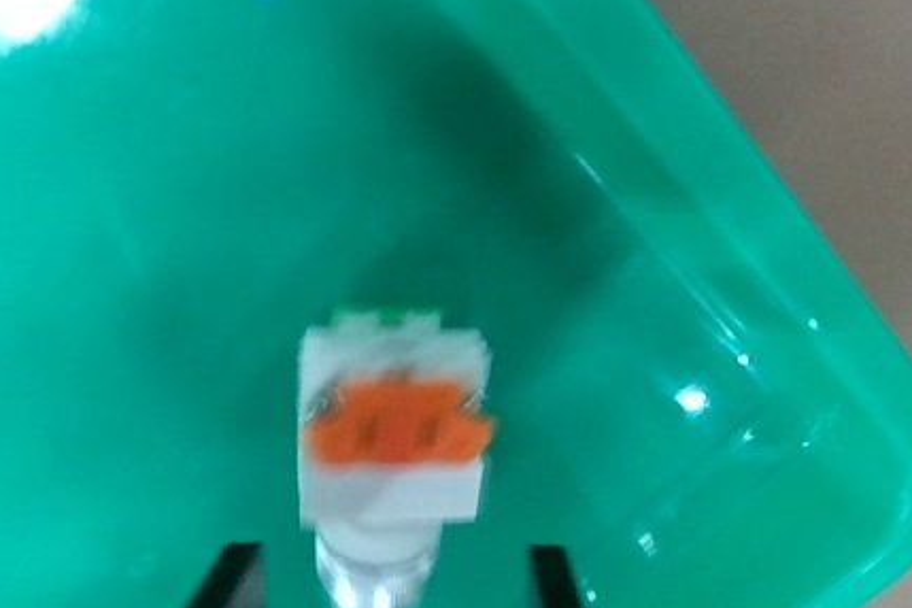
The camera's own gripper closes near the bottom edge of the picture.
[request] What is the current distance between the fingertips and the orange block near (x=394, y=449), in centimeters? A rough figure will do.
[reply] 3
